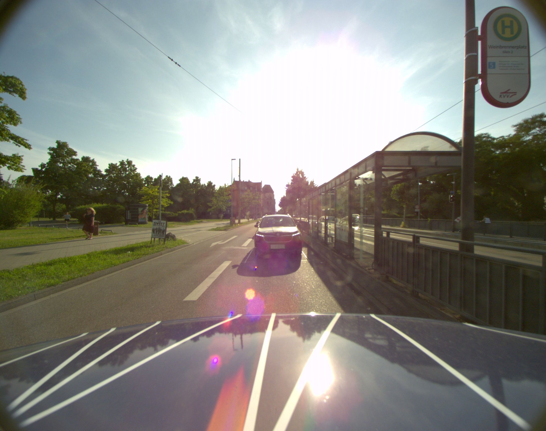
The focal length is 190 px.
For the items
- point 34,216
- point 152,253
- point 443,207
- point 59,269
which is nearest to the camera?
point 59,269

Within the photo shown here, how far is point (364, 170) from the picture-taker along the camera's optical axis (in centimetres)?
447

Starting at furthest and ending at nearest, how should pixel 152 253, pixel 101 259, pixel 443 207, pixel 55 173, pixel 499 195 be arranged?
pixel 55 173
pixel 443 207
pixel 499 195
pixel 152 253
pixel 101 259

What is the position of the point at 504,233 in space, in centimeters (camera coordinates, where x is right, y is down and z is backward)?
(1403, 96, -1166)

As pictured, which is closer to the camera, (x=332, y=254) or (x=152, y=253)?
(x=332, y=254)

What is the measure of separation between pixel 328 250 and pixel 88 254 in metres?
9.34

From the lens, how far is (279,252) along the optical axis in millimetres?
6294

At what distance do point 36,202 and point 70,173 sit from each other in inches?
696

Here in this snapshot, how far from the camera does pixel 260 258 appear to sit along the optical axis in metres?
7.26

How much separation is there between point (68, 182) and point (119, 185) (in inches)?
371

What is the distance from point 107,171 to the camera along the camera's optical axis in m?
44.1

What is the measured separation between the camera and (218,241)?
12284mm

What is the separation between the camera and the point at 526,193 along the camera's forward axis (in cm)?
2075

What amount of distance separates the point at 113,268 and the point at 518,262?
13822 millimetres

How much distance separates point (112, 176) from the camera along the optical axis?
44.2 metres

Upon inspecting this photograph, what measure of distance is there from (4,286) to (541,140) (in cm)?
3368

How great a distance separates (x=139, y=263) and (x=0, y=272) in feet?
10.1

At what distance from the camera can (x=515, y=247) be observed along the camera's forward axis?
8907 mm

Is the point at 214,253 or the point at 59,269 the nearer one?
the point at 59,269

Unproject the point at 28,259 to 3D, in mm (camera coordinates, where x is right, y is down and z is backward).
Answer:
(-8301, 1421, -6493)

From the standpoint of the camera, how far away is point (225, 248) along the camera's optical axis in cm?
963

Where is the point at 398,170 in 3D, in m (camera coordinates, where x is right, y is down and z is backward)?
(2.57, -0.98, -3.95)

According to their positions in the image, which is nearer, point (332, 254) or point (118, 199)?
point (332, 254)
